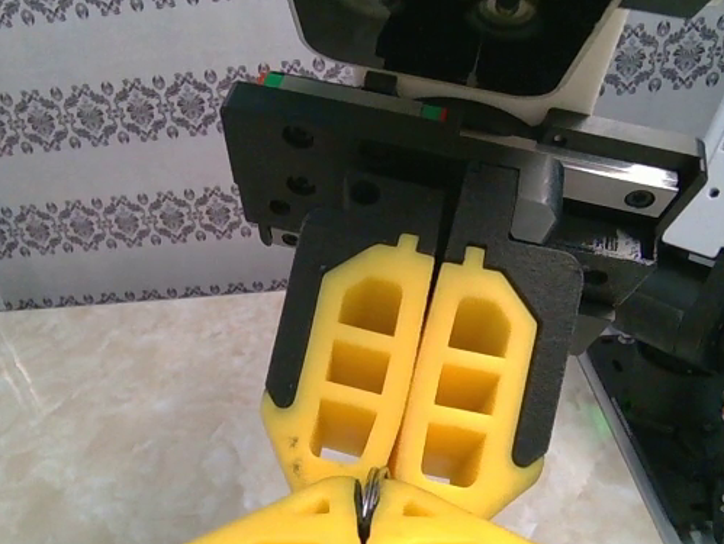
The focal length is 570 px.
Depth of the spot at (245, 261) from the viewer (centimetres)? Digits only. 73.9
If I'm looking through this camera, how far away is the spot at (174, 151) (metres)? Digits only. 0.674
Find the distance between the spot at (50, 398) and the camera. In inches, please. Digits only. 21.3
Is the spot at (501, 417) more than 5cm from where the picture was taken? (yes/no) yes
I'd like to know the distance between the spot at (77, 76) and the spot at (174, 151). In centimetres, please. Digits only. 12.7
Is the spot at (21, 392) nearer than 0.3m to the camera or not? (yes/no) no
